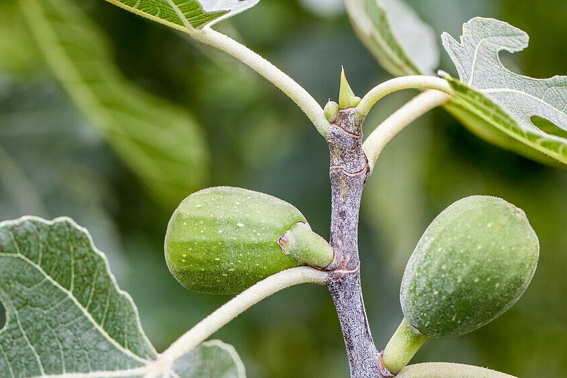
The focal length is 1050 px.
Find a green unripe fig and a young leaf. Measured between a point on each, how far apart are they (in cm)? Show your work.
Green unripe fig: pixel (232, 240), depth ≈ 31.0 cm
Young leaf: pixel (534, 101), depth ≈ 31.2 cm
Gap across the image ≈ 9.8 cm
Depth gap = 31.2 - 31.0 = 0.2 cm
Total distance = √(gap across the image² + depth gap²) = √(9.8² + 0.2²) = 9.8 cm
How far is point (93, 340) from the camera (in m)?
0.315
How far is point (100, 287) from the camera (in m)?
0.316
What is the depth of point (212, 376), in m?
0.315
